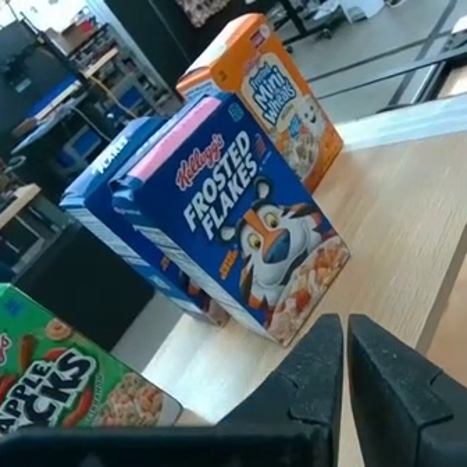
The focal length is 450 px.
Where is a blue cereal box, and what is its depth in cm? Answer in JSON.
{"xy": [213, 196], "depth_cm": 21.8}
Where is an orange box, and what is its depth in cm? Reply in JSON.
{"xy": [245, 67], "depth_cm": 31.1}
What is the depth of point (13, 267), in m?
2.375
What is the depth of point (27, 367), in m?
0.206
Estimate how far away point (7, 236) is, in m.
2.340
